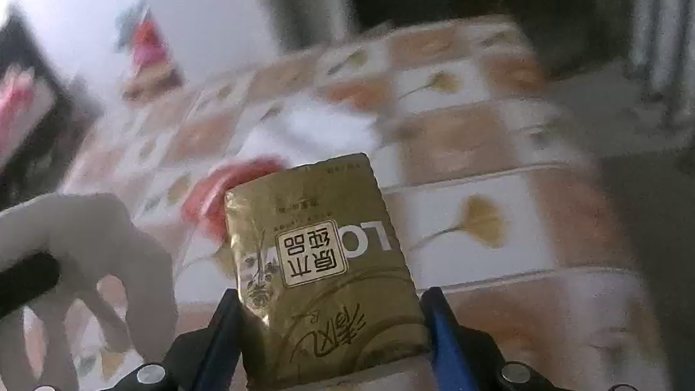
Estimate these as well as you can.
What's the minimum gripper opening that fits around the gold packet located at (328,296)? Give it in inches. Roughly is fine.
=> 2 inches
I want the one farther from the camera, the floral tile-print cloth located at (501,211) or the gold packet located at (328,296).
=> the floral tile-print cloth
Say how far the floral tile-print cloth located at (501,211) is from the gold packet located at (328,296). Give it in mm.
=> 163 millimetres
